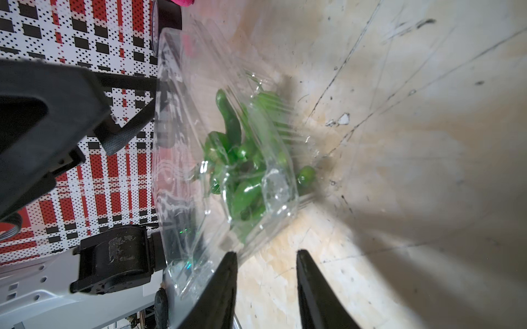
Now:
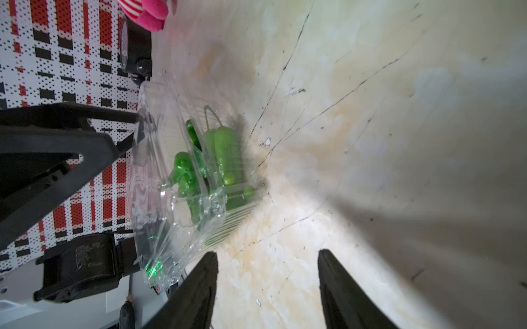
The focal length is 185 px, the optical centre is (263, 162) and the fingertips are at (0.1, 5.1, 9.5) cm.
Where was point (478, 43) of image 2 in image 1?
out of view
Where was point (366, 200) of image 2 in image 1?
out of view
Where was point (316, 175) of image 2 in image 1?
[455, 171]
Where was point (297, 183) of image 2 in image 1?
[404, 185]
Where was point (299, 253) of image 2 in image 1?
[404, 297]
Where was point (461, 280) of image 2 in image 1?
out of view
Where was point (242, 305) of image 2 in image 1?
out of view
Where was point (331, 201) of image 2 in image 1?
[494, 221]
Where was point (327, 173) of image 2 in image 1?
[485, 168]
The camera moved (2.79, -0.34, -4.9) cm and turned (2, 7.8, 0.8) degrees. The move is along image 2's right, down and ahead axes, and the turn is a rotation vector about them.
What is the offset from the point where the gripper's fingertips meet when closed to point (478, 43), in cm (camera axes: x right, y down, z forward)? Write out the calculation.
Same point in image 1: out of view, so can't triangulate
Depth by eye ≈ 7.6 cm
Right of the camera ≈ 8.9 cm
Down from the camera ≈ -4.6 cm
Offset = (right, down, depth) − fingertips = (8.9, -4.6, 7.6) − (0.1, 5.1, 9.5) = (8.8, -9.7, -1.9) cm
If I closed now, would that point be between the fingertips? no
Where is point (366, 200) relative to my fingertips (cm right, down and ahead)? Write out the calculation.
Same point in image 1: out of view, so can't triangulate
Depth by eye ≈ 10.8 cm
Right of the camera = (x − centre x) × depth ÷ focal length = (366 − 263) × 10.8 ÷ 185 = 6.0 cm
Down from the camera = (y − centre y) × depth ÷ focal length = (200 − 162) × 10.8 ÷ 185 = 2.2 cm
Offset = (right, down, depth) − fingertips = (6.0, 2.2, 10.8) − (0.1, 5.1, 9.5) = (5.9, -2.9, 1.3) cm
If I closed now, would that point be between the fingertips? no
